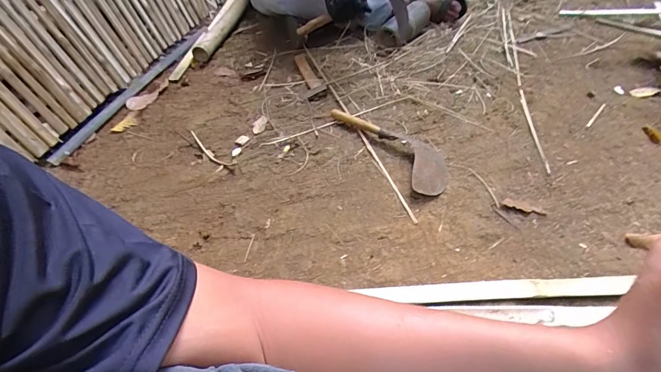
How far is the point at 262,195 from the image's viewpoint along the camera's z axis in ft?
2.982

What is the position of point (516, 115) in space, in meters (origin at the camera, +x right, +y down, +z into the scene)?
(0.515, -0.196, 1.075)

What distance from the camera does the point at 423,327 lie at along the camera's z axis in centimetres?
26.4

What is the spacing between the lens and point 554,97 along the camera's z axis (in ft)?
3.673

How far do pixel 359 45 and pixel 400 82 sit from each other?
0.275m

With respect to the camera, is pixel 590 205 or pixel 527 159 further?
pixel 527 159

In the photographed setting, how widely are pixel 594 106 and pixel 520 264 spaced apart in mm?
617

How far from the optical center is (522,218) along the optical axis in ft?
2.722

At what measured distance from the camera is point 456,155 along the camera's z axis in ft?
3.172

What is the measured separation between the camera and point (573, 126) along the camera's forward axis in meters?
1.024

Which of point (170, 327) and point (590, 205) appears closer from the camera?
point (170, 327)

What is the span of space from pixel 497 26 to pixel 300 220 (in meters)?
1.080

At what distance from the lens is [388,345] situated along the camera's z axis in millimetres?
264

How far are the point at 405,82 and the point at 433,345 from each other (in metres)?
1.079

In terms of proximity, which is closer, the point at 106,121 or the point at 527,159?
the point at 527,159

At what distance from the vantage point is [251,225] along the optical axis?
850 millimetres

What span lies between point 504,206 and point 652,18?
3.811 feet

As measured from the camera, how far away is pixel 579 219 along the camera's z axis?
82.2 centimetres

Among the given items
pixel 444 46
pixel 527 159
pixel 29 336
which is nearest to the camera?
pixel 29 336

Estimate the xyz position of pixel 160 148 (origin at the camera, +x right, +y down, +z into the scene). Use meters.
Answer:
(-0.453, -0.100, 1.038)

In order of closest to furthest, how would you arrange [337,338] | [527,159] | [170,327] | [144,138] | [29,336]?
[29,336], [170,327], [337,338], [527,159], [144,138]

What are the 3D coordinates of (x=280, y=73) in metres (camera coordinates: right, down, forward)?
(-0.169, -0.378, 1.307)

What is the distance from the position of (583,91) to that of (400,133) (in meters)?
0.582
